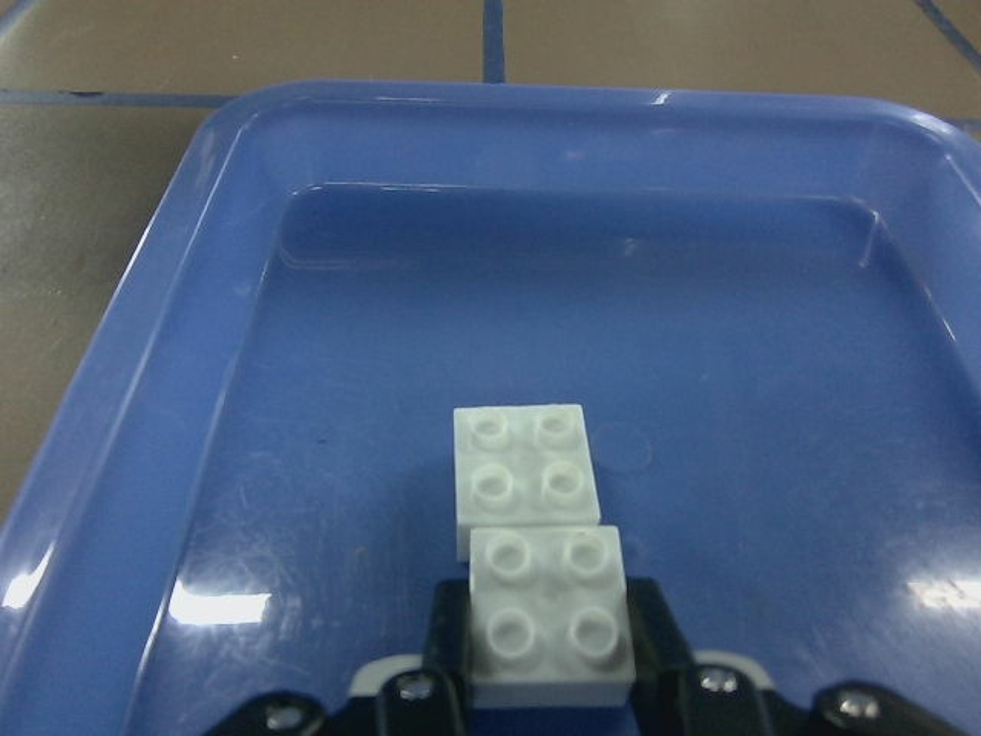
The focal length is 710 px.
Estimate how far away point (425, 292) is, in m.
0.228
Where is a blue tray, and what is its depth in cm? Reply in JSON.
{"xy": [132, 345], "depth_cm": 17.2}
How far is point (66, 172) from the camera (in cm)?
26.9
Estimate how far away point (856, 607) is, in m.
0.165
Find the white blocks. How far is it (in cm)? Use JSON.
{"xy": [526, 460], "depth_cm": 16.5}
